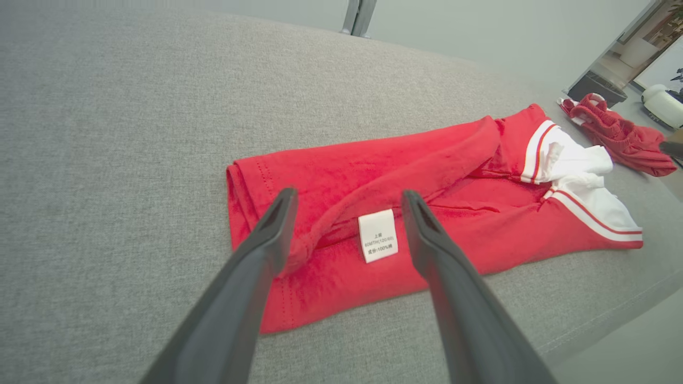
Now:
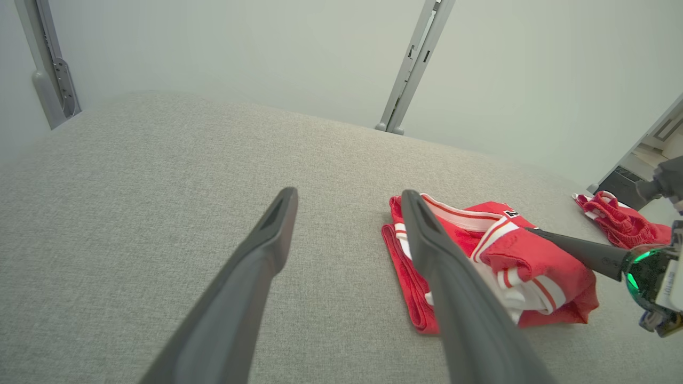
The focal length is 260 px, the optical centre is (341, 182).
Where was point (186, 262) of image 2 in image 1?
[78, 242]
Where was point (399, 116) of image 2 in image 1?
[364, 22]
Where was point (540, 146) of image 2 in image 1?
[516, 50]
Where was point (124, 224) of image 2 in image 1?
out of view
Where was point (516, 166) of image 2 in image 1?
[500, 71]
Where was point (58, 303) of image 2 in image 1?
out of view
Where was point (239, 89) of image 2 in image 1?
out of view
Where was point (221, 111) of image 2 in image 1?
[117, 16]
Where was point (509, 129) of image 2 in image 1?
[486, 32]
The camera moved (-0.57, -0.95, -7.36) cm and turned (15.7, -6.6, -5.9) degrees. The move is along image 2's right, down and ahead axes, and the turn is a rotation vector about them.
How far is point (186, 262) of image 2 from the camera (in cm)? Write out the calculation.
In image 1: (78, 242)
Lens distortion: too large to triangulate
Depth ≈ 21.7 cm
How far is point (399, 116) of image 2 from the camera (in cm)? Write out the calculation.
In image 1: (364, 22)
Lens distortion: small
With the camera's turn undone = (364, 22) rotated by (-15.7, 6.6, 5.9) degrees = (402, 110)
Parallax in y = 110 - 116 = -6 px, too small to triangulate
Depth ≈ 91.4 cm
